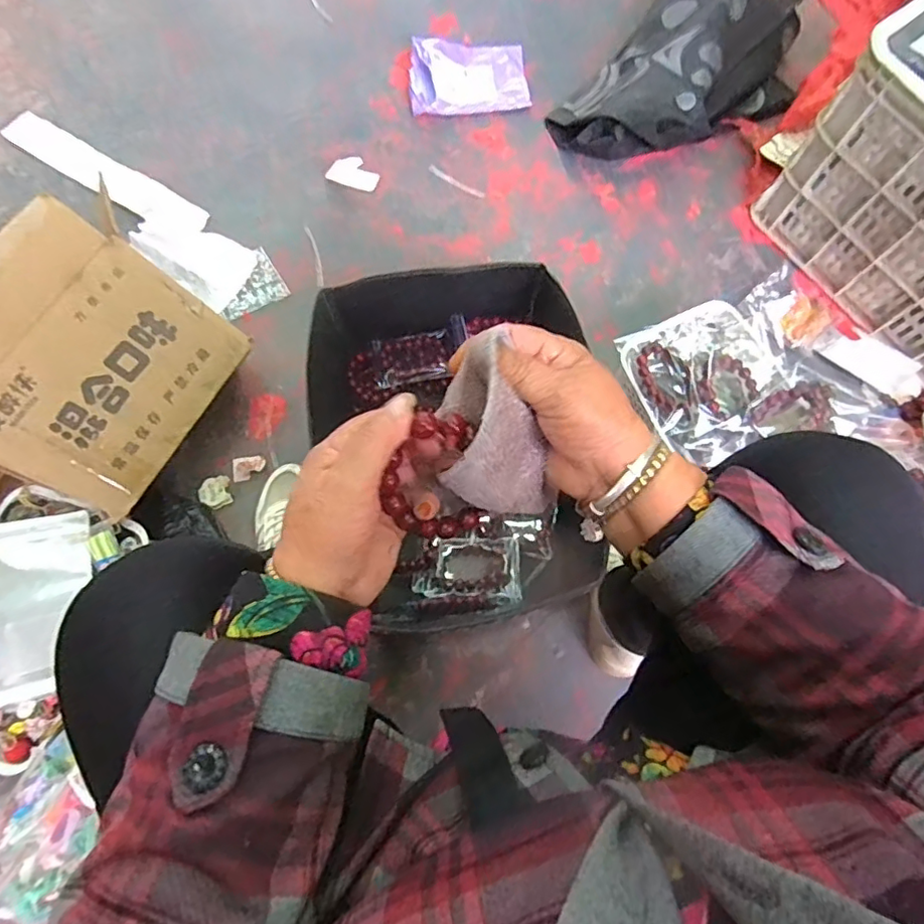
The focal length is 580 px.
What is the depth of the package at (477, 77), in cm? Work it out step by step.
Edge pixels: (409, 76), (526, 77)
Real span ≈ 20.5 cm
Span in pixels = √((526 − 409)² + (77 − 76)²) = 117 px
Distance from the camera = focal length × real span ÷ span in pixels = 580 × 20.5 ÷ 117 = 101.6 cm
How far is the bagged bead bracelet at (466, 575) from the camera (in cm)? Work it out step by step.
Edge pixels: (411, 574), (520, 578)
Real span ≈ 14.1 cm
Span in pixels = √((520 − 411)² + (578 − 574)²) = 109 px
Distance from the camera = focal length × real span ÷ span in pixels = 580 × 14.1 ÷ 109 = 75.0 cm
